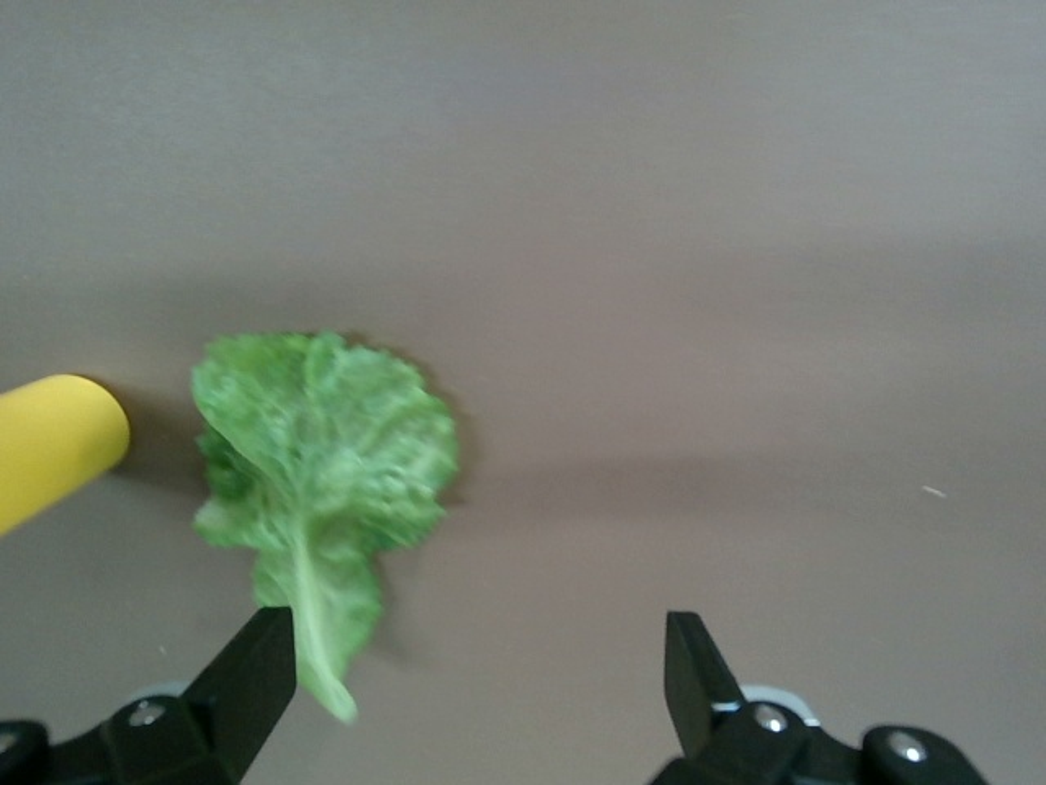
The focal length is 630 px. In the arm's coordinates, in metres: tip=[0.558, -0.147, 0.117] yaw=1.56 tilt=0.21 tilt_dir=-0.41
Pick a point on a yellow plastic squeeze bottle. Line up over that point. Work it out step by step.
Yellow plastic squeeze bottle: at (62, 426)
Spot straight below the gripper: (521, 448)
Gap right in the image ≈ -0.183 m
Gap up in the image ≈ 0.019 m
Image right, in the arm's axes = (cos(yaw), sin(yaw)) = (cos(1.56), sin(1.56)) = (0.011, 1.000)
Image up, in the arm's axes = (-sin(yaw), cos(yaw)) = (-1.000, 0.011)
Move = gap right × image right + gap up × image up = -0.183 × (0.011, 1.000) + 0.019 × (-1.000, 0.011) = (-0.021, -0.183) m
New position = tip + move = (0.558, -0.147) + (-0.021, -0.183) = (0.537, -0.330) m
Length of the move = √((-0.021)² + (-0.183)²) = 0.184 m
Lined up already (within 0.02 m)? 0.184 ≥ 0.02, so no
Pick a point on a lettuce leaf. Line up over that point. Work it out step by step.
Lettuce leaf: at (329, 445)
Spot straight below the gripper: (521, 448)
Gap right in the image ≈ -0.079 m
Gap up in the image ≈ 0.006 m
Image right, in the arm's axes = (cos(yaw), sin(yaw)) = (cos(1.56), sin(1.56)) = (0.011, 1.000)
Image up, in the arm's axes = (-sin(yaw), cos(yaw)) = (-1.000, 0.011)
Move = gap right × image right + gap up × image up = -0.079 × (0.011, 1.000) + 0.006 × (-1.000, 0.011) = (-0.007, -0.079) m
New position = tip + move = (0.558, -0.147) + (-0.007, -0.079) = (0.551, -0.226) m
Length of the move = √((-0.007)² + (-0.079)²) = 0.079 m
Lined up already (within 0.02 m)? 0.079 ≥ 0.02, so no
